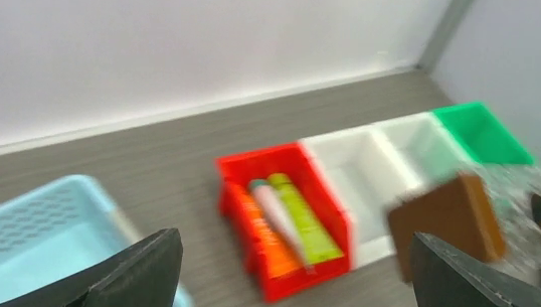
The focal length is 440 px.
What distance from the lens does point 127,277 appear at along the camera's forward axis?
4.14 inches

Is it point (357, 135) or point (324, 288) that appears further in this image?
point (357, 135)

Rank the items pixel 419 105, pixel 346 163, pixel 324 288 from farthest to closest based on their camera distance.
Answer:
pixel 419 105
pixel 346 163
pixel 324 288

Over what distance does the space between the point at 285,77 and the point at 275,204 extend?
1.028 feet

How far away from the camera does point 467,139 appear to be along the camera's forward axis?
2.429ft

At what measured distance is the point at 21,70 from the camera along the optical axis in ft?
1.807

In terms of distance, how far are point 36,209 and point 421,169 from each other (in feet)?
1.782

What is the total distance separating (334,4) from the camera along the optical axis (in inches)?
28.26

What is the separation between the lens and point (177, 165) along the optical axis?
628mm

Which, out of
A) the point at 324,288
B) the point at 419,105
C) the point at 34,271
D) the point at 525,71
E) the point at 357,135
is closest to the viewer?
the point at 34,271

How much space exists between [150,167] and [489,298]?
0.574m

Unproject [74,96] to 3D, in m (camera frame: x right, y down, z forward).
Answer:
(-0.261, -0.076, 0.609)

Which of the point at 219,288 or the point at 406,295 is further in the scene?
the point at 406,295

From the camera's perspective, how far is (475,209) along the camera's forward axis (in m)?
0.250

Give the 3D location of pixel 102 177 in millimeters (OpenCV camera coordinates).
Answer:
(-222, 33, 592)

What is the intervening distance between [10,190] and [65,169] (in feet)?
0.221

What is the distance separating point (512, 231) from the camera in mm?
307

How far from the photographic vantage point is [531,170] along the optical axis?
35.1cm

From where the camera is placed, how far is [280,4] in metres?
0.667

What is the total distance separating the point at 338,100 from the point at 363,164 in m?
0.196

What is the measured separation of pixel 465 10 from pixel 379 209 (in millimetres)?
448

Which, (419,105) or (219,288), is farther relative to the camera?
(419,105)

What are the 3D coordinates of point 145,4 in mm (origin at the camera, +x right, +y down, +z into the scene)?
(-154, -184, 565)
